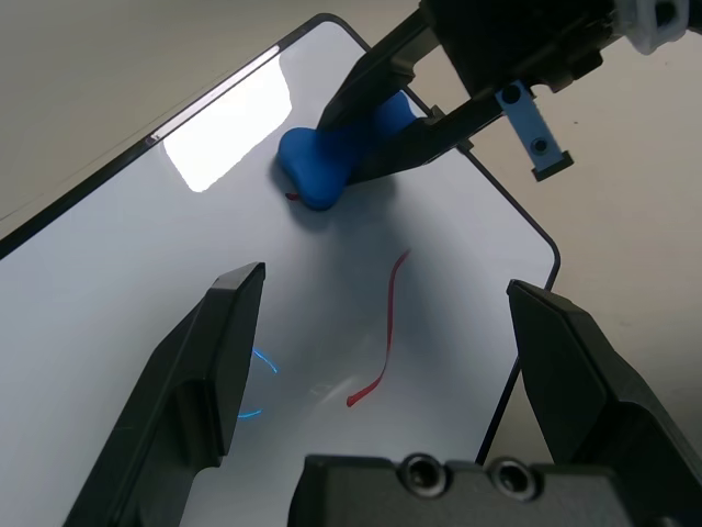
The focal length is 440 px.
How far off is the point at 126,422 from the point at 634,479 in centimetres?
8.8

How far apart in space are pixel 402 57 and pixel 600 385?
0.512ft

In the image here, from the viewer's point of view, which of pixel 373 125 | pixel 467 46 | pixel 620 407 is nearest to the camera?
pixel 620 407

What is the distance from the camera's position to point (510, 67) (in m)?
0.15

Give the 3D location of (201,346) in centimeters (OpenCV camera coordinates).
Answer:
(-2.9, 1.5, 8.3)

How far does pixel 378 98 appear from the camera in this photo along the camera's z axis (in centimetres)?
20.5

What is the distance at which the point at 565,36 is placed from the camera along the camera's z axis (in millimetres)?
144

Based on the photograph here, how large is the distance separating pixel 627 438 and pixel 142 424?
0.278ft

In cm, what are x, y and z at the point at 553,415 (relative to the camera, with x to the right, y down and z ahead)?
(4.5, 3.3, 9.7)

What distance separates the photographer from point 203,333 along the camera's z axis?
0.09 metres

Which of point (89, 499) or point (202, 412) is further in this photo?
point (202, 412)

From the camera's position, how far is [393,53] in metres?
0.18

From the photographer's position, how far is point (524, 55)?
148mm

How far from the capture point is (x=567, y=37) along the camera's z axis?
0.472 feet

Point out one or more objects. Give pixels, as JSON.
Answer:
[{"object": "thin curved red stroke", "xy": [389, 318]}]

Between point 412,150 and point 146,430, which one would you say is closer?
point 146,430

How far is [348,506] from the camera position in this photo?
54 millimetres

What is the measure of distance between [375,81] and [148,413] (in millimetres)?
170
